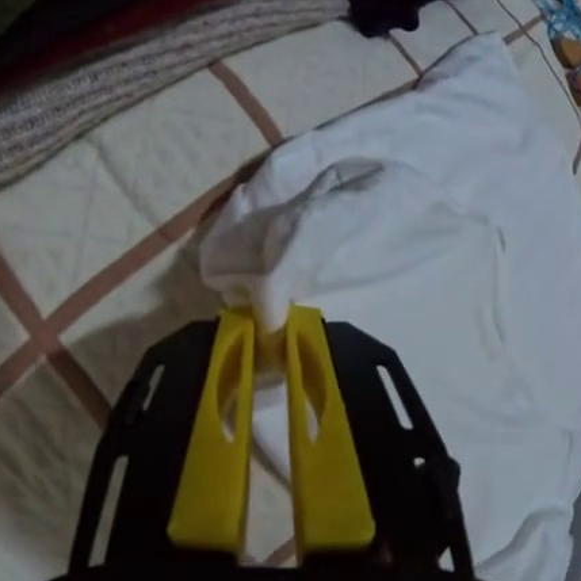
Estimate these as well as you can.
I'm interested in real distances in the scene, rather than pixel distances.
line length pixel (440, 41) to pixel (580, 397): 553 millimeters
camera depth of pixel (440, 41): 426 millimeters
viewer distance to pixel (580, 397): 486 millimeters
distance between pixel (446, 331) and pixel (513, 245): 179 millimeters
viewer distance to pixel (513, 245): 416 millimeters
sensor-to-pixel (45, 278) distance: 217 millimeters
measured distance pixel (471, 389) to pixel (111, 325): 320 millimeters
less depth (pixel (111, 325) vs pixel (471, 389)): pixel (111, 325)
